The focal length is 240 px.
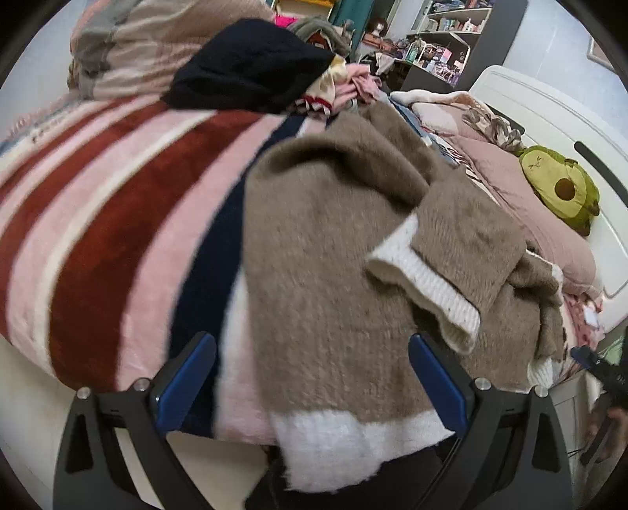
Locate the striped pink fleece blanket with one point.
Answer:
[98, 220]

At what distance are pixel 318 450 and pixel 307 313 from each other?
0.058m

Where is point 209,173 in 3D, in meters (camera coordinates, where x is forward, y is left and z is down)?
(0.199, 0.096, -0.085)

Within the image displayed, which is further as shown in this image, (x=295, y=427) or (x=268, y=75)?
(x=268, y=75)

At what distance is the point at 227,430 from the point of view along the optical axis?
4.10 inches

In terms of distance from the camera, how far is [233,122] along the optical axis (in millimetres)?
289

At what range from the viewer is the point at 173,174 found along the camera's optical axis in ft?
0.608

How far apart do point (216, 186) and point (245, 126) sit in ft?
0.535

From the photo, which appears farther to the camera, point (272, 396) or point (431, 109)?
point (431, 109)

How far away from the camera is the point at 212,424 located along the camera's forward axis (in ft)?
0.336

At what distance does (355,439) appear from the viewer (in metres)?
0.076

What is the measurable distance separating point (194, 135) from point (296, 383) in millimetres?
294

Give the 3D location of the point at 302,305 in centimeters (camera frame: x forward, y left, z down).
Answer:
(10.1, 0.4, 1.7)

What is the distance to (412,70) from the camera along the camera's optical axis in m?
1.019

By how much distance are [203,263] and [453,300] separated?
0.535 feet

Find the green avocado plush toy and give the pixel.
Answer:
(561, 188)

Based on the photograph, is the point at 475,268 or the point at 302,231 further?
the point at 475,268

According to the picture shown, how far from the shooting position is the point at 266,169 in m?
0.192

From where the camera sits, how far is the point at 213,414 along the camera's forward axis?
10.4 centimetres
